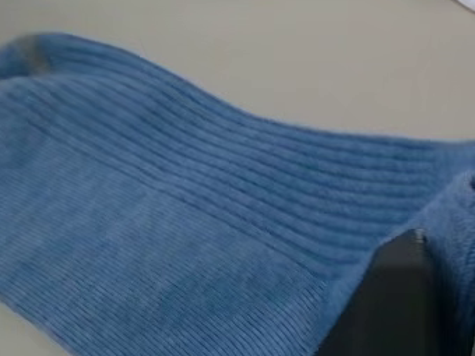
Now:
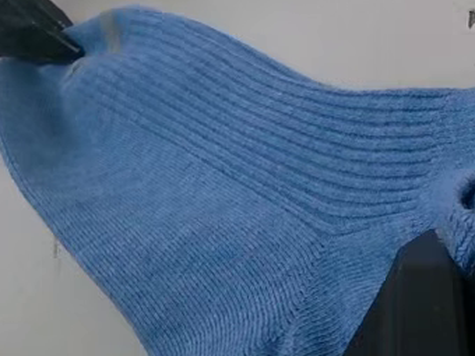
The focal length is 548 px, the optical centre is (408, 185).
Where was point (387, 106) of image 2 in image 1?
moved
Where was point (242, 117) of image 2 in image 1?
moved
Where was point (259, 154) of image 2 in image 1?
moved
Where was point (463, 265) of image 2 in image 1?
on the gripper
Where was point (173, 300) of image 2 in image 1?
moved
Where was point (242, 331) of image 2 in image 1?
moved
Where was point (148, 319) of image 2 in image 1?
moved
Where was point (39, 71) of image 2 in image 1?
out of view
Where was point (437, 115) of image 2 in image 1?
moved
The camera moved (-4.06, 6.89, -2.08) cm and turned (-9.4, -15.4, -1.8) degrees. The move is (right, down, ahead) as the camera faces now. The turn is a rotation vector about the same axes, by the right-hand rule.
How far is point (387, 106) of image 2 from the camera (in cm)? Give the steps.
Match in image 1: it moved, so can't triangulate
Depth ≈ 12.6 cm
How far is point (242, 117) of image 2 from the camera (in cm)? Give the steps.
Match in image 1: it moved, so can't triangulate
Depth ≈ 14.8 cm
